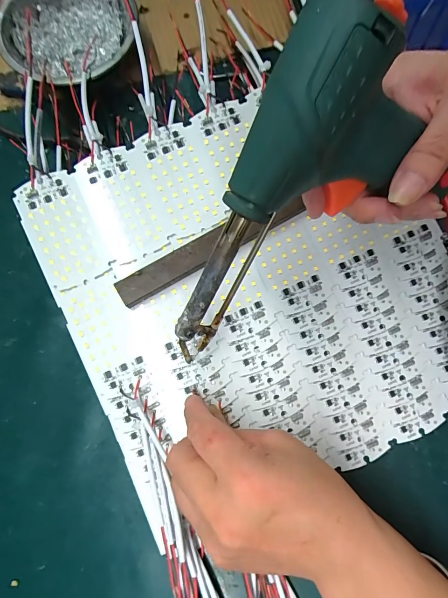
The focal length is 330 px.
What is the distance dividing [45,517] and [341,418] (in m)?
0.24

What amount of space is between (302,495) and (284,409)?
0.308ft

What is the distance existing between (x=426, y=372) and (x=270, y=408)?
0.13m

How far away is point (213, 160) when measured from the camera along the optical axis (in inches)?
10.88

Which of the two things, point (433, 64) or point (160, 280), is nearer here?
point (433, 64)

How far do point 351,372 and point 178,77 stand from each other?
1.101 ft

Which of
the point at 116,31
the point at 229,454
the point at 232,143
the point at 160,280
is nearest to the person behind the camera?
the point at 229,454

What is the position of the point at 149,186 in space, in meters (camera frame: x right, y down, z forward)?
(-0.059, -0.087, 0.271)

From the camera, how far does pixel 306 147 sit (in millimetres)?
151

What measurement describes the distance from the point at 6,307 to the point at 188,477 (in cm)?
23.1

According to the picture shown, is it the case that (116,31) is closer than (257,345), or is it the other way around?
(257,345)

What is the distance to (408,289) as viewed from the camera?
26.6 cm

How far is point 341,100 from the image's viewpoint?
14.1 cm

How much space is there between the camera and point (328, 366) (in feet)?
0.83

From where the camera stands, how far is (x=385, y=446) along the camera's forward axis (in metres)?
0.25

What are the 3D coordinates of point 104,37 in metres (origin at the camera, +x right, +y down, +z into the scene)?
(-0.117, -0.250, 0.351)

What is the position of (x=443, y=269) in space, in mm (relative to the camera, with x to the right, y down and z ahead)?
(179, -22, 269)

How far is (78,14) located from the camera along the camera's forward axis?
35.8 cm

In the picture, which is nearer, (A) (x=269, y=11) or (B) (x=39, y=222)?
(B) (x=39, y=222)

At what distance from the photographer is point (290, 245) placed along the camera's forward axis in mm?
265

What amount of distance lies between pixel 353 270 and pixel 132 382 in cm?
19.3

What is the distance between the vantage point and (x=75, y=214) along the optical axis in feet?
0.86

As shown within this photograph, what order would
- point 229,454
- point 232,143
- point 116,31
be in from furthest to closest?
point 116,31 → point 232,143 → point 229,454
